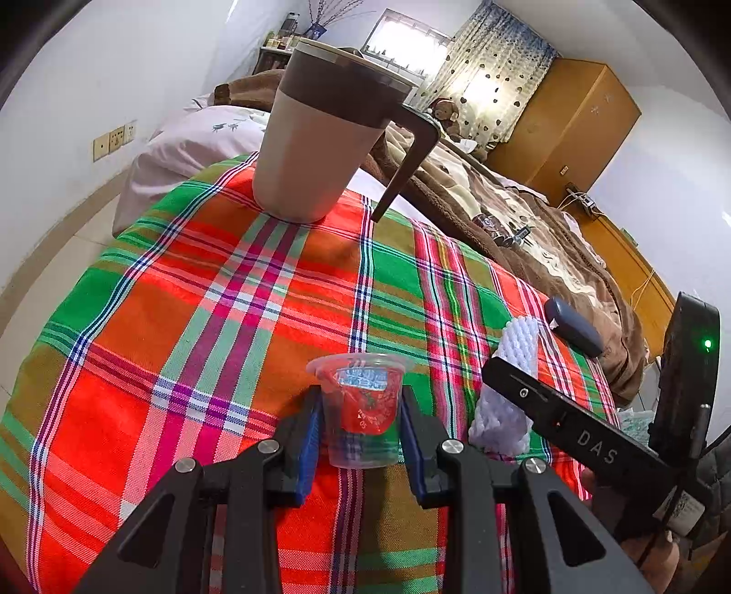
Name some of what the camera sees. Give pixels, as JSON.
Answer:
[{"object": "patterned curtain", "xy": [493, 78]}]

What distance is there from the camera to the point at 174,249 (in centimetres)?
13.2

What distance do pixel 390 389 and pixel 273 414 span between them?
4.8cm

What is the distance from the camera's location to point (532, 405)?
11.9 cm

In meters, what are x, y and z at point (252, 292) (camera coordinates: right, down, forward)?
(-0.058, -0.015, 0.140)

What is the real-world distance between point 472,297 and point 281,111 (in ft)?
0.679

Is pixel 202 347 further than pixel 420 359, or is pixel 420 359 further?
pixel 420 359

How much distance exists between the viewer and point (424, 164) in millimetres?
697

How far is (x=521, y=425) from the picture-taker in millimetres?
132

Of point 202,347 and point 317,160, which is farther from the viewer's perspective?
point 317,160

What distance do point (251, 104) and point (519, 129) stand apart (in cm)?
237.3

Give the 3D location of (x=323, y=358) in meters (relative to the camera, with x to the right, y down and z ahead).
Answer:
(-0.017, 0.016, 0.120)

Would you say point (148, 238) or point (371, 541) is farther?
point (148, 238)

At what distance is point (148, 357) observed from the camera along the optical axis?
0.093 m

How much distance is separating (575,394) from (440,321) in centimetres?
18.6

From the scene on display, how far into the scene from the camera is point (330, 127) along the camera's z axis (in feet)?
0.442

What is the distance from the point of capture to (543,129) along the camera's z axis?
1.443m

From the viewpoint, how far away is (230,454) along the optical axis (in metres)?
0.087
